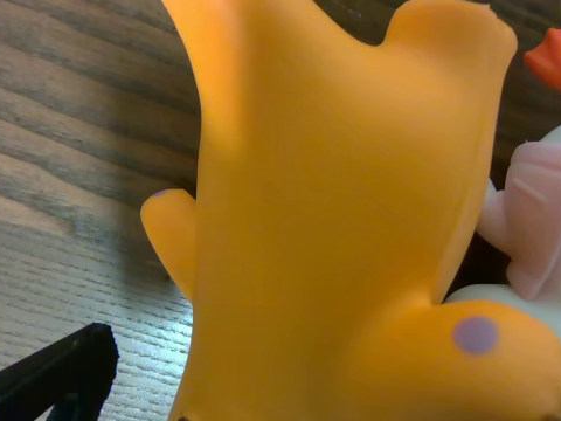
Range to pixel [149, 206] (inches)? No need to be exact.
4
Which has the larger depth value, pixel [230, 237] or pixel [120, 291]?
pixel [120, 291]
What's the depth of pixel [258, 108] in this frame (inches)? No need to be exact.
3
what depth is pixel [87, 190] at
I need it in inches. No need to be exact.
5
From where this photo was taken, how far away is pixel [234, 312] (inches)? No need to be exact.
3
Compute the depth of pixel [401, 177] in camera coordinates. I need it in inches. No need to be exact.
3
